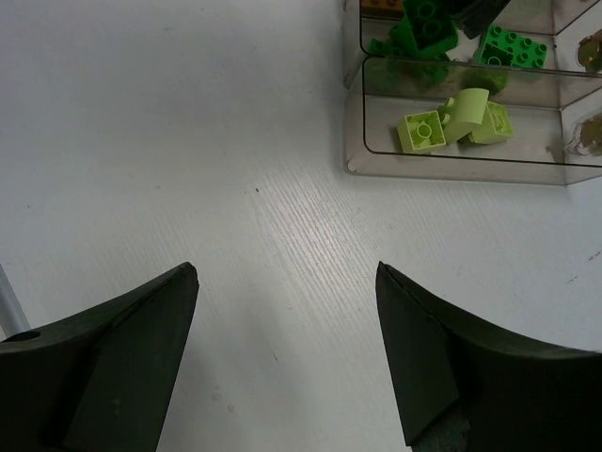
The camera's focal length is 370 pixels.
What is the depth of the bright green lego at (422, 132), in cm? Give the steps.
Actual span ~ 3.6 cm
Opposite edges: (400, 138), (441, 128)
Span in the image = sqrt((441 - 400)**2 + (138 - 128)**2) = 42 px
Depth = focal length * actual span / span in the image = 370 * 3.6 / 42 = 31.7 cm
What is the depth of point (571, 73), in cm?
30.2
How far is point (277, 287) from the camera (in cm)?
31.1
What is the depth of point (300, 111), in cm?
33.3
